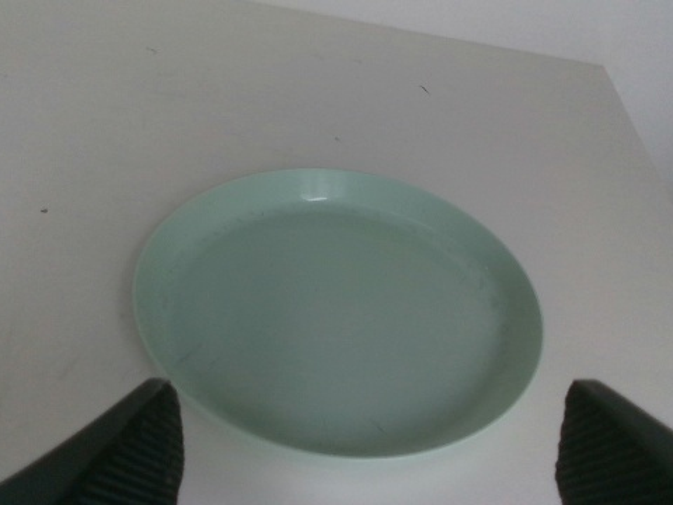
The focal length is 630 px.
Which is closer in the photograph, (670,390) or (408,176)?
(670,390)

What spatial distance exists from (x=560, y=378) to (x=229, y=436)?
0.516 ft

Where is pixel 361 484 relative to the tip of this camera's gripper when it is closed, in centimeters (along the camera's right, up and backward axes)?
(0.2, -5.9, -13.0)

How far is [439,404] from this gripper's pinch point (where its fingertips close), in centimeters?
16.9

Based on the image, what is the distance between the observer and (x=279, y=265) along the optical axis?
0.330m

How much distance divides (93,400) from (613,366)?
24.1 cm

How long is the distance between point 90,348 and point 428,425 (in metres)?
0.150

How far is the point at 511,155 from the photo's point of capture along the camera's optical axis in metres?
0.453

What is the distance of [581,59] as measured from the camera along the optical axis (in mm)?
600

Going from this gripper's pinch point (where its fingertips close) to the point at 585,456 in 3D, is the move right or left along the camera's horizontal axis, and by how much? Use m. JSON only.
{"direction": "right", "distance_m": 0.034}

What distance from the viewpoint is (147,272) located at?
0.303m

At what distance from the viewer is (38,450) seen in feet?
0.789

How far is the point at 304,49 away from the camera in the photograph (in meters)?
0.527

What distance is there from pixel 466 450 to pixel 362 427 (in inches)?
1.76

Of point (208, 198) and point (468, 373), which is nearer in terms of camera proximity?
point (468, 373)

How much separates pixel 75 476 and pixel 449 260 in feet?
0.945

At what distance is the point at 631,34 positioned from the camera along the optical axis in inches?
22.89

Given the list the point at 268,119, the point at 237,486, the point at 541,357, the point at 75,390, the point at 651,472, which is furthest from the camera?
the point at 268,119

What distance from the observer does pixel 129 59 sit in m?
0.470

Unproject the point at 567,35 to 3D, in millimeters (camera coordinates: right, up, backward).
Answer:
(213, 200, -585)

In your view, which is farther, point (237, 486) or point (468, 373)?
point (468, 373)

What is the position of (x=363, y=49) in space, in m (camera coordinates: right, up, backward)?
(0.023, 0.174, -0.545)

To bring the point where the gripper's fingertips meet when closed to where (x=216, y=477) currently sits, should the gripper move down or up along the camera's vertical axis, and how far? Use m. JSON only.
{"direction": "down", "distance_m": 0.054}

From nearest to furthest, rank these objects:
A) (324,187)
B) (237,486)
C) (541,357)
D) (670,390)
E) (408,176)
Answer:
(237,486), (541,357), (670,390), (324,187), (408,176)

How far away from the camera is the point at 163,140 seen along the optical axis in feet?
1.316

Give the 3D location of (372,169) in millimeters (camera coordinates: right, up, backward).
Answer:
(23, 55, -414)

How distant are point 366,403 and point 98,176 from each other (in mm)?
206
